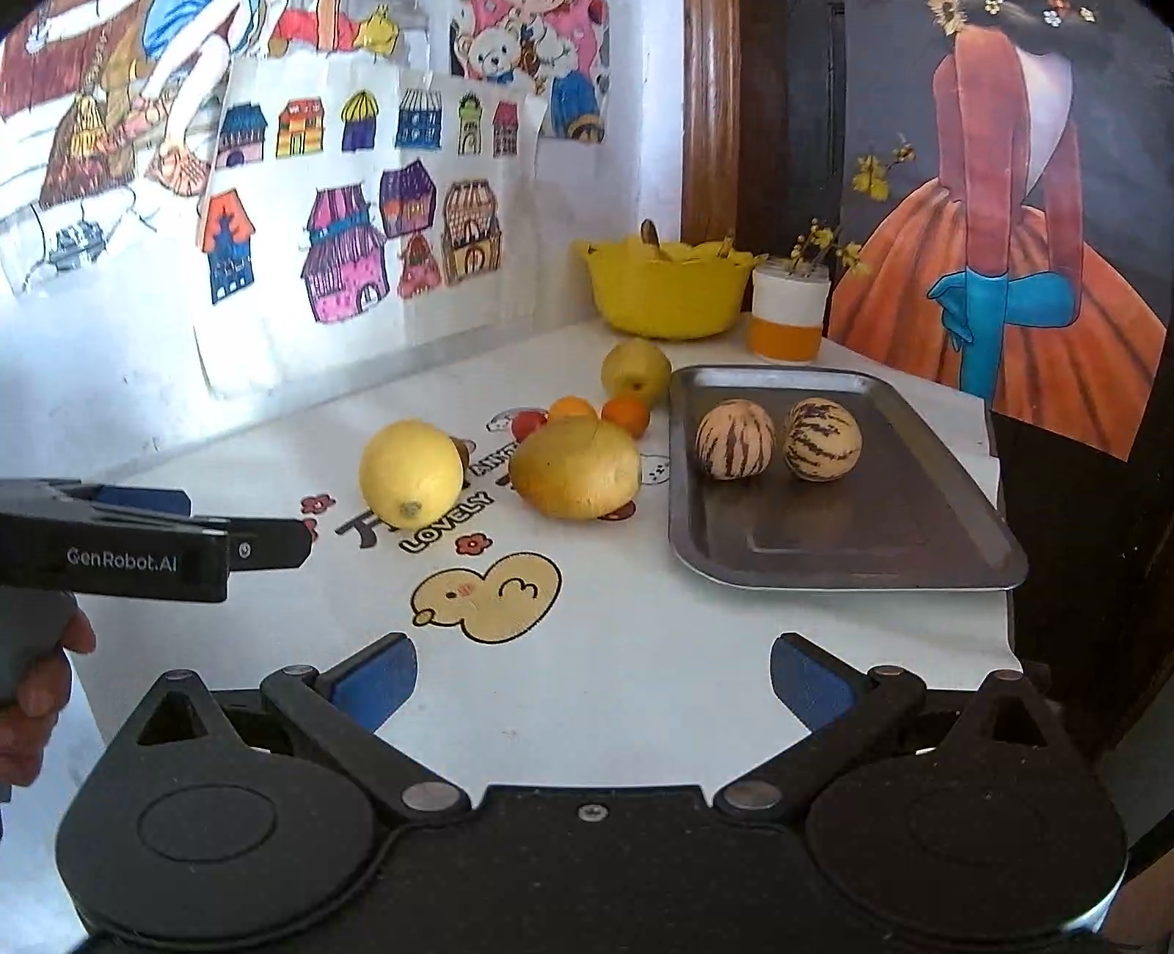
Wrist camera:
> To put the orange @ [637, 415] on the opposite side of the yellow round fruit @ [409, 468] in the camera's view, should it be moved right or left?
Left
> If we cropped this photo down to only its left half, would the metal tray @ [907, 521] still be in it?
No
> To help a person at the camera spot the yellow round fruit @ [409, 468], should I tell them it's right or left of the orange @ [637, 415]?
Left
